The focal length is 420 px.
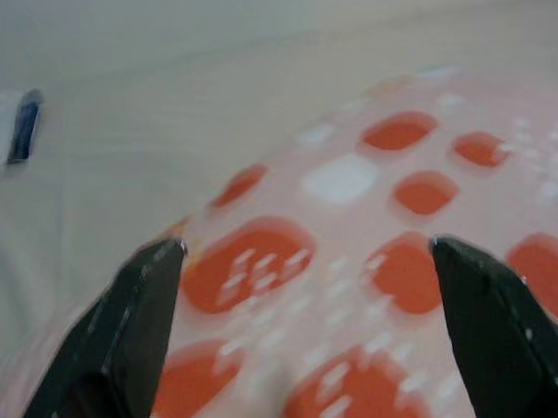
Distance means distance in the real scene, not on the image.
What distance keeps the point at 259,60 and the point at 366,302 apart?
2.089 ft

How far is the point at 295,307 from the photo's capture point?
24.8cm

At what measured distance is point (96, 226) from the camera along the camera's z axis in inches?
21.37

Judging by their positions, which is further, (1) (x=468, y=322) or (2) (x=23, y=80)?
(2) (x=23, y=80)

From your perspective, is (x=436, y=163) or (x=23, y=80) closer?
(x=436, y=163)

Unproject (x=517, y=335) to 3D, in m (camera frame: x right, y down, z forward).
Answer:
(0.041, 0.022, 0.071)

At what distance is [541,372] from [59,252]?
0.56 meters

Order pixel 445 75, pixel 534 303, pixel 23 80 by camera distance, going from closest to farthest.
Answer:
1. pixel 534 303
2. pixel 445 75
3. pixel 23 80

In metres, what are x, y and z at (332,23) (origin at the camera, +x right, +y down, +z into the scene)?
(0.107, -0.373, 0.829)

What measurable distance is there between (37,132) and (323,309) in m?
0.69

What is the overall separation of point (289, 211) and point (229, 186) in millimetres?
85

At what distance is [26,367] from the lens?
0.953ft

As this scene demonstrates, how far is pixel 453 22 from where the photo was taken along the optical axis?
837mm

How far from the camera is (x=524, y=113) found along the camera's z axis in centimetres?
35.7

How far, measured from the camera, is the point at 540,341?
2.71 inches

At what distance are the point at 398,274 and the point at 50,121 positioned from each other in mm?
706

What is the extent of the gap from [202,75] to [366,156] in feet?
1.71

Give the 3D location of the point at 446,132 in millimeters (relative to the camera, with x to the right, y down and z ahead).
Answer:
(140, -64, 344)

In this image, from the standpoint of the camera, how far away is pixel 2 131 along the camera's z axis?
723 mm

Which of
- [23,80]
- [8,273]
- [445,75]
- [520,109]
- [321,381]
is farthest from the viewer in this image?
[23,80]

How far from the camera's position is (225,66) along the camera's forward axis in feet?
2.54

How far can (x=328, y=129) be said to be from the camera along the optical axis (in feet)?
1.22
